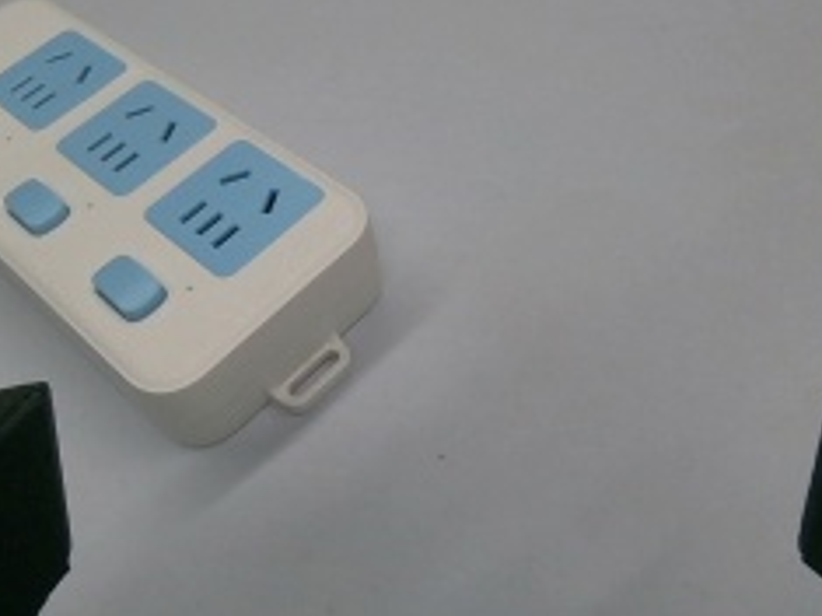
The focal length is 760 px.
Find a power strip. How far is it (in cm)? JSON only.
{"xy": [183, 239], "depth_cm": 18.1}
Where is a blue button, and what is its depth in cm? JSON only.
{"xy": [127, 285], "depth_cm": 17.4}
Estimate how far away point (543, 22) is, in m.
0.248
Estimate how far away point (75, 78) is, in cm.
21.9
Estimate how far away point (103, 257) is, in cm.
18.2
